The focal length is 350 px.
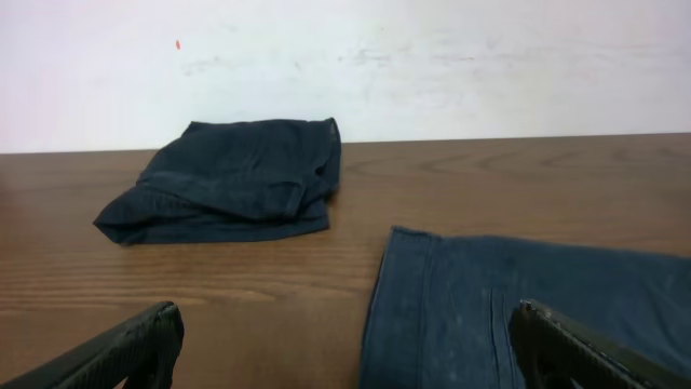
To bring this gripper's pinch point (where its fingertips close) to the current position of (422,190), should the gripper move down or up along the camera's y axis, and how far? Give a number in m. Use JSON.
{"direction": "up", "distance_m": 0.040}

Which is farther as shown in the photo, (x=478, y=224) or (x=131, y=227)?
(x=478, y=224)

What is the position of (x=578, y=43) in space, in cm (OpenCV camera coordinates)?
(36.7, -24.2, 55.4)

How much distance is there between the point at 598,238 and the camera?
1.285 ft

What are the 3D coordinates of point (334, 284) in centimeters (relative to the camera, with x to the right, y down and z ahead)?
(-1.3, 8.4, 33.0)

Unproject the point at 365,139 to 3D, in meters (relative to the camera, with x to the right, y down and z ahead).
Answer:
(0.030, -0.096, 0.611)

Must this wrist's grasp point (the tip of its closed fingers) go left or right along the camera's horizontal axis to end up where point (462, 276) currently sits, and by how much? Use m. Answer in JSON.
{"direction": "right", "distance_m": 0.108}

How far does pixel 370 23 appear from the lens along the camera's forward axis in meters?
0.521

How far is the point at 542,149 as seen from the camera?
59.1 centimetres

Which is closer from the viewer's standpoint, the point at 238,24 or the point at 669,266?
the point at 669,266

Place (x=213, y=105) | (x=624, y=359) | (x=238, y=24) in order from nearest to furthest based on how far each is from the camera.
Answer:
(x=624, y=359) < (x=238, y=24) < (x=213, y=105)

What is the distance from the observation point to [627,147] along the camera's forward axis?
60.1 centimetres

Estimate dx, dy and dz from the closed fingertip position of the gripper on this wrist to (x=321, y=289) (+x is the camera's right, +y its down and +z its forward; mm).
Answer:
(-24, 53, 231)

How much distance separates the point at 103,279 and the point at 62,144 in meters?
0.376

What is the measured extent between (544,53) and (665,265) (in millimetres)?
367

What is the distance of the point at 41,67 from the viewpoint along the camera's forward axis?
51.5cm

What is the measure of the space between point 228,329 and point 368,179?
282 mm

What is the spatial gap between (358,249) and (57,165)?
496 millimetres

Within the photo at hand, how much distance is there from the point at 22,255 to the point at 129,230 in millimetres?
111

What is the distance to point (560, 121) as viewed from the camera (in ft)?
2.031

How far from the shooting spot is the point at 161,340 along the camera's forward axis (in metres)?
0.085

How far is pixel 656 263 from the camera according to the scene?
345 mm

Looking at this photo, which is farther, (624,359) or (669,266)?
(669,266)

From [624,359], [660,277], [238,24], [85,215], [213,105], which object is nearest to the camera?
[624,359]

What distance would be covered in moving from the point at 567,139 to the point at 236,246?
23.35 inches

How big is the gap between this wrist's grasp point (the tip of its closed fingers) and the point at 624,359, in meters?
0.060

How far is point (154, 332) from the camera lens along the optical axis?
8.3 cm
